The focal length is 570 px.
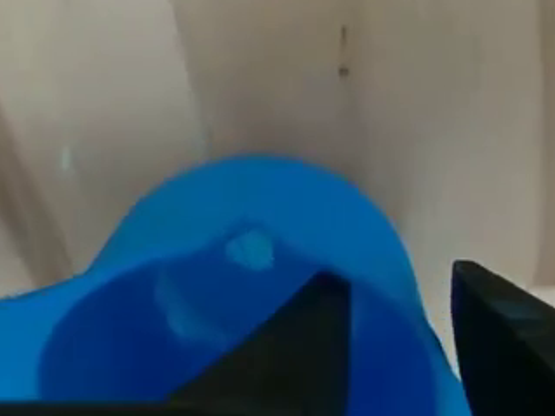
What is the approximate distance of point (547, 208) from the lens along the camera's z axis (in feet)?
0.462

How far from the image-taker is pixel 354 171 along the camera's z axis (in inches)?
5.47

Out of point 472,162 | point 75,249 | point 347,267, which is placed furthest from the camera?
point 75,249

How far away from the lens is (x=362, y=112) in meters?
0.131

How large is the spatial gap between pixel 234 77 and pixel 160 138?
0.93 inches

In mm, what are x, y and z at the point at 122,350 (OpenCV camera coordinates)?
(-34, 32, 135)

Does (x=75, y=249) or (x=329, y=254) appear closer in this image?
(x=329, y=254)

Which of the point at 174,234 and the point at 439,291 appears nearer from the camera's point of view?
the point at 174,234

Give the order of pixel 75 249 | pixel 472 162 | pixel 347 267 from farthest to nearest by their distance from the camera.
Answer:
pixel 75 249 → pixel 472 162 → pixel 347 267

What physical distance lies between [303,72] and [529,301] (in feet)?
0.234

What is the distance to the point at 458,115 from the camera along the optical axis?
130 millimetres

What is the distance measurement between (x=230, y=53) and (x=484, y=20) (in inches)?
2.22

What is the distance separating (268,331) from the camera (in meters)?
0.076

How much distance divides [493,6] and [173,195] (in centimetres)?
8.2

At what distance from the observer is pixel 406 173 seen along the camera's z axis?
0.138 meters

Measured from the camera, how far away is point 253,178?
130 mm

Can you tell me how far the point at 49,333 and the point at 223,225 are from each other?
1.59 inches

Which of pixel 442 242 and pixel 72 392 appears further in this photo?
pixel 442 242

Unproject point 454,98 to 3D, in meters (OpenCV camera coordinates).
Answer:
(0.042, -0.026, 0.127)

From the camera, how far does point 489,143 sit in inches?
5.23

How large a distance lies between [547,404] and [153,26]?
104mm

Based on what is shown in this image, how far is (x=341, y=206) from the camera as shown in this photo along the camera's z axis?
5.04 inches

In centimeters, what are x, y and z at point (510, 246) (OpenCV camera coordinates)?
(6.3, 1.1, 14.7)
